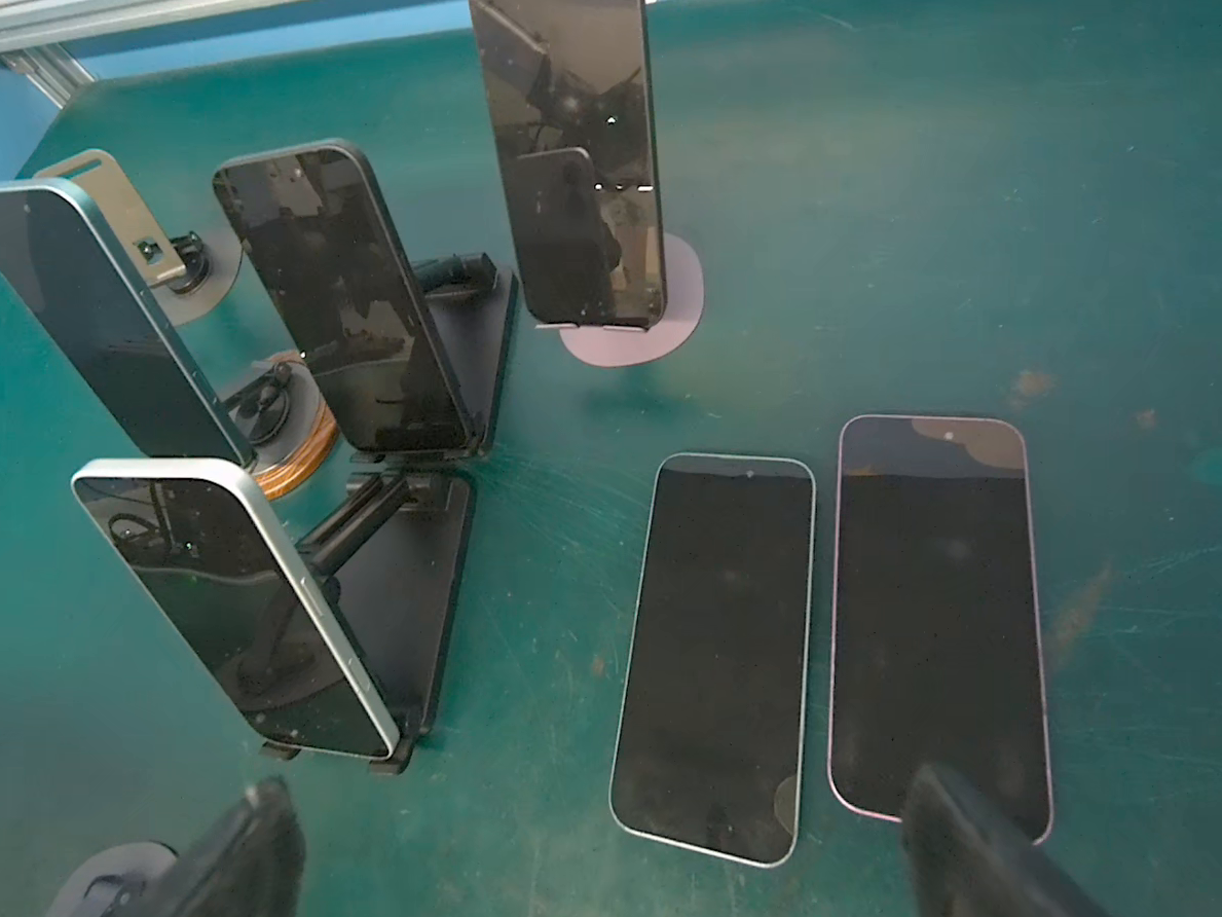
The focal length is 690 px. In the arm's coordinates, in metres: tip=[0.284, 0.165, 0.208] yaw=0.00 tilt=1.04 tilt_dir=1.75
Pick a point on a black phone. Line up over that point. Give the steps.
Black phone: at (344, 296)
Going straight down, the gripper lands at: (728, 843)
Offset right in the image ≈ -0.135 m
Offset up in the image ≈ 0.194 m
Image right, in the arm's axes = (cos(yaw), sin(yaw)) = (cos(0.00), sin(0.00)) = (1.000, 0.000)
Image up, in the arm's axes = (-sin(yaw), cos(yaw)) = (0.000, 1.000)
Move = offset right * image right + offset up * image up = -0.135 * (1.000, 0.000) + 0.194 * (0.000, 1.000) = (-0.135, 0.194) m
New position = tip + move = (0.284, 0.165) + (-0.135, 0.194) = (0.149, 0.359) m
Length of the move = sqrt((-0.135)^2 + 0.194^2) = 0.236 m
Already lined up (within 0.02 m)? 0.236 >= 0.02, so no
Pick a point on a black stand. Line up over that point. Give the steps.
Black stand: at (414, 584)
Going straight down, the gripper lands at: (728, 843)
Offset right in the image ≈ -0.139 m
Offset up in the image ≈ 0.104 m
Image right, in the arm's axes = (cos(yaw), sin(yaw)) = (cos(0.00), sin(0.00)) = (1.000, 0.000)
Image up, in the arm's axes = (-sin(yaw), cos(yaw)) = (0.000, 1.000)
Move = offset right * image right + offset up * image up = -0.139 * (1.000, 0.000) + 0.104 * (0.000, 1.000) = (-0.139, 0.104) m
New position = tip + move = (0.284, 0.165) + (-0.139, 0.104) = (0.145, 0.269) m
Length of the move = sqrt((-0.139)^2 + 0.104^2) = 0.174 m
Already lined up (within 0.02 m)? 0.174 >= 0.02, so no
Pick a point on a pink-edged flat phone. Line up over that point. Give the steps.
Pink-edged flat phone: at (935, 617)
Going straight down, the gripper lands at: (728, 843)
Offset right in the image ≈ 0.088 m
Offset up in the image ≈ 0.070 m
Image right, in the arm's axes = (cos(yaw), sin(yaw)) = (cos(0.00), sin(0.00)) = (1.000, 0.000)
Image up, in the arm's axes = (-sin(yaw), cos(yaw)) = (0.000, 1.000)
Move = offset right * image right + offset up * image up = 0.088 * (1.000, 0.000) + 0.070 * (0.000, 1.000) = (0.088, 0.070) m
New position = tip + move = (0.284, 0.165) + (0.088, 0.070) = (0.372, 0.235) m
Length of the move = sqrt(0.088^2 + 0.070^2) = 0.112 m
Already lined up (within 0.02 m)? 0.112 >= 0.02, so no
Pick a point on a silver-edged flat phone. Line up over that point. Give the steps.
Silver-edged flat phone: at (717, 648)
Going straight down, the gripper lands at: (728, 843)
Offset right in the image ≈ 0.003 m
Offset up in the image ≈ 0.066 m
Image right, in the arm's axes = (cos(yaw), sin(yaw)) = (cos(0.00), sin(0.00)) = (1.000, 0.000)
Image up, in the arm's axes = (-sin(yaw), cos(yaw)) = (0.000, 1.000)
Move = offset right * image right + offset up * image up = 0.003 * (1.000, 0.000) + 0.066 * (0.000, 1.000) = (0.003, 0.066) m
New position = tip + move = (0.284, 0.165) + (0.003, 0.066) = (0.287, 0.231) m
Length of the move = sqrt(0.003^2 + 0.066^2) = 0.066 m
Already lined up (within 0.02 m)? 0.066 >= 0.02, so no
